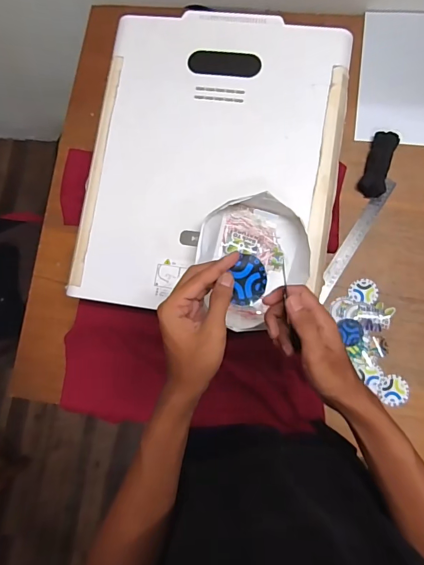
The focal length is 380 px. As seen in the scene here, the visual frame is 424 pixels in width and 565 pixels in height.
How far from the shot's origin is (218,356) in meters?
0.37

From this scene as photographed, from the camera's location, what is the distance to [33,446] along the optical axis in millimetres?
1533

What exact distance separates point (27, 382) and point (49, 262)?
0.26 m

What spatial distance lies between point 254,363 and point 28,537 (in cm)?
133.4

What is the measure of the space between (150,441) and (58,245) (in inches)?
21.78

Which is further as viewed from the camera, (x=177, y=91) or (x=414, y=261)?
(x=414, y=261)

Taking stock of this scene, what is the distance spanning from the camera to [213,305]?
376mm

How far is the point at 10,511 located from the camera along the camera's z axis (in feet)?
4.74

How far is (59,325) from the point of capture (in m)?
0.80

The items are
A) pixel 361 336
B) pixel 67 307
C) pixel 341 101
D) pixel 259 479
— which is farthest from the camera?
pixel 67 307

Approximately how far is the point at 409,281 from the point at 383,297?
2.22 inches

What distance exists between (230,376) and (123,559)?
41.1 cm

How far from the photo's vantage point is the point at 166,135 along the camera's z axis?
2.081ft

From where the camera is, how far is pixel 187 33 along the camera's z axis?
2.131ft

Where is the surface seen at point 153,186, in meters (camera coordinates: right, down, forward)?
(-0.096, -0.158, 0.622)

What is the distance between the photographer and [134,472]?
0.38 m

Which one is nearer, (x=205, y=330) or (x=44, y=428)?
(x=205, y=330)

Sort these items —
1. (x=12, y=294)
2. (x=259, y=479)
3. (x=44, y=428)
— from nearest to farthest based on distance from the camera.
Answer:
(x=259, y=479) < (x=12, y=294) < (x=44, y=428)

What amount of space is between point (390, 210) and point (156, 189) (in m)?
0.46

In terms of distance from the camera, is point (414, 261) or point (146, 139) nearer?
point (146, 139)

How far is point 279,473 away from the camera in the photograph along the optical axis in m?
0.43

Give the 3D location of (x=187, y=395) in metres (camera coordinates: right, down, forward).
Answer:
(-0.025, 0.113, 0.374)

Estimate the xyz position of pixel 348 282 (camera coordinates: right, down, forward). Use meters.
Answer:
(0.266, 0.001, 0.736)
